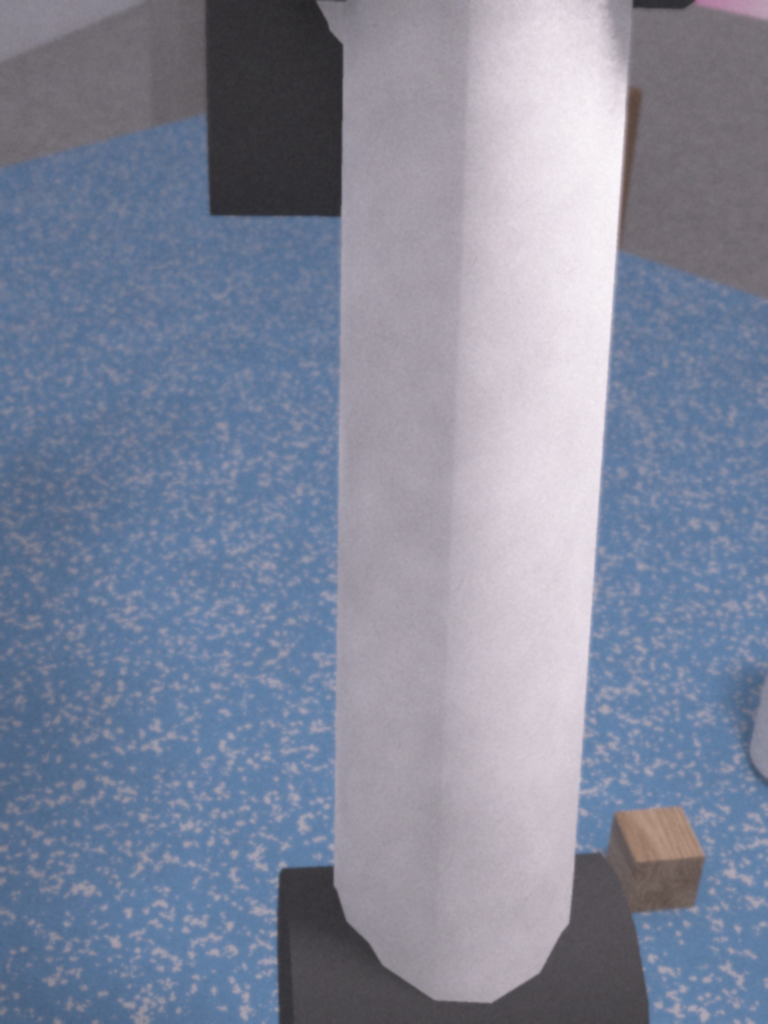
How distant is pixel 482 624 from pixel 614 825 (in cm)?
35.4

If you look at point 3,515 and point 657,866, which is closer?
point 657,866

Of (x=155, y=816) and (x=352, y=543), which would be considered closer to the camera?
(x=352, y=543)

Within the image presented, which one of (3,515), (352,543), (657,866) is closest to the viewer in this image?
(352,543)

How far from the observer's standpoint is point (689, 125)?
4.09 m

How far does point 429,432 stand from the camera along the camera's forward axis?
16.06 inches

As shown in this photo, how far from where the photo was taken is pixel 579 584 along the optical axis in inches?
17.19

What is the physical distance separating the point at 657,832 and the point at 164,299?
0.77 metres

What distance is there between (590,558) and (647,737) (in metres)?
0.43

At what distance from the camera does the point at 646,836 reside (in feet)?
2.39

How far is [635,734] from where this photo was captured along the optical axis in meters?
0.85

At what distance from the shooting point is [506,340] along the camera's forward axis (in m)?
0.40

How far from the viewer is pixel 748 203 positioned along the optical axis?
140.49 inches

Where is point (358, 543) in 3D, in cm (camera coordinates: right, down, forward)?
(-0.7, 0.9, 43.4)

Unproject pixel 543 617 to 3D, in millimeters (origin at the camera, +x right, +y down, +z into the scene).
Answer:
(46, 30, 428)

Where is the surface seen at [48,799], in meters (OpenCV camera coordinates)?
(-0.176, 0.151, 0.780)

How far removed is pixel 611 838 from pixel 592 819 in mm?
39

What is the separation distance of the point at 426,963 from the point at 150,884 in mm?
306

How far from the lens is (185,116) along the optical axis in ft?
11.06

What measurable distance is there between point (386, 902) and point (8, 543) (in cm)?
59.0

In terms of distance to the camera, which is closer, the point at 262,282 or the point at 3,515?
the point at 3,515

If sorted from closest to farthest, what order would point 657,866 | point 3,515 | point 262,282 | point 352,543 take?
1. point 352,543
2. point 657,866
3. point 3,515
4. point 262,282

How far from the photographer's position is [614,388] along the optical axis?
1.22 metres
